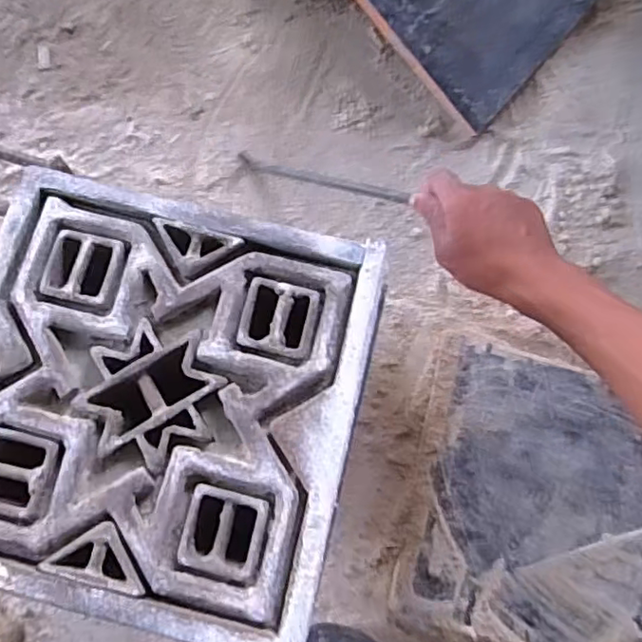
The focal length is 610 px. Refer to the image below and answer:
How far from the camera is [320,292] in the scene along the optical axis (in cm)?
36.0

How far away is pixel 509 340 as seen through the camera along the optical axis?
608mm

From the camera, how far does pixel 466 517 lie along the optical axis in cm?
57.0

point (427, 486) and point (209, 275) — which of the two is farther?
point (427, 486)

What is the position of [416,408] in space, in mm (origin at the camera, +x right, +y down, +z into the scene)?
(89, 81, 587)

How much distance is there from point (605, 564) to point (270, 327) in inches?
16.57

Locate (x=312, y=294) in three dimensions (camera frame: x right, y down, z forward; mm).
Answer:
(-5, -16, 358)

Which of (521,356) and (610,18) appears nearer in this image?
(521,356)

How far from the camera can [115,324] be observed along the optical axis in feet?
1.137

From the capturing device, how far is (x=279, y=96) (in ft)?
2.026

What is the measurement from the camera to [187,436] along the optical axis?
340mm

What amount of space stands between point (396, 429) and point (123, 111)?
1.381 feet

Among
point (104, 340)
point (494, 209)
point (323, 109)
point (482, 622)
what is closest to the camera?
point (104, 340)

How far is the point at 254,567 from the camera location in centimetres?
33.3

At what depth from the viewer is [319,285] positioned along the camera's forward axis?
0.361 m

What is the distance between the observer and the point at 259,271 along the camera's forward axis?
0.358 m

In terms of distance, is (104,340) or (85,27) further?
(85,27)

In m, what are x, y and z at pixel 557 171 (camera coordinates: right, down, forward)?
(0.246, -0.158, 0.641)

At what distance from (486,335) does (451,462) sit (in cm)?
12.5

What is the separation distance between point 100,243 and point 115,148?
0.290 m

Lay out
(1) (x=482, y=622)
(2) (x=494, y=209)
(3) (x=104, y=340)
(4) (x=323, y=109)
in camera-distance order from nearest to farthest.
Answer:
(3) (x=104, y=340), (2) (x=494, y=209), (1) (x=482, y=622), (4) (x=323, y=109)

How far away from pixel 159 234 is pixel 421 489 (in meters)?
0.345

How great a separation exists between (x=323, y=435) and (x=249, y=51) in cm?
45.3
